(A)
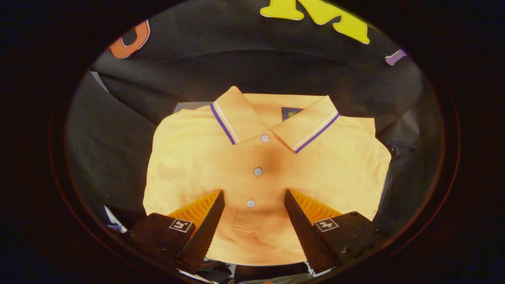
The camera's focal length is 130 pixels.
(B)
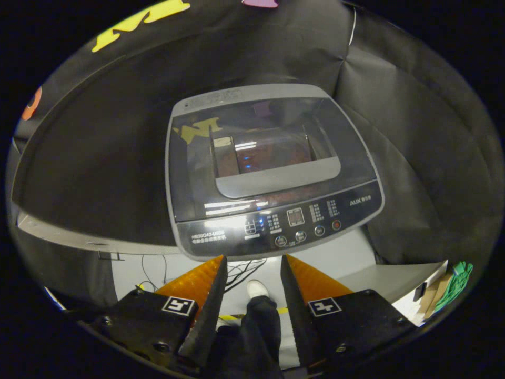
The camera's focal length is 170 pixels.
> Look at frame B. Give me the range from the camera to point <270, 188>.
The depth of point <270, 188> is 230 millimetres.
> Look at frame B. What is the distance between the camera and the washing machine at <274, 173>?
Measured from the camera, the washing machine at <274, 173> is 233 millimetres away.
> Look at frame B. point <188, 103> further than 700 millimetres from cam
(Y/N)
N
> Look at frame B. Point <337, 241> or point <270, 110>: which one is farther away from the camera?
Of point <337, 241> and point <270, 110>, the camera is farther from point <337, 241>.
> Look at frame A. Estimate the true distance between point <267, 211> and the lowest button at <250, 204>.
The real-world distance between point <267, 211> and the lowest button at <250, 204> is approximately 21 millimetres.
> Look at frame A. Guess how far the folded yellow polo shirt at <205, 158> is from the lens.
The folded yellow polo shirt at <205, 158> lies at roughly 142 millimetres from the camera.
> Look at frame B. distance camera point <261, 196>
Looking through the camera, point <261, 196> is about 230 millimetres away.
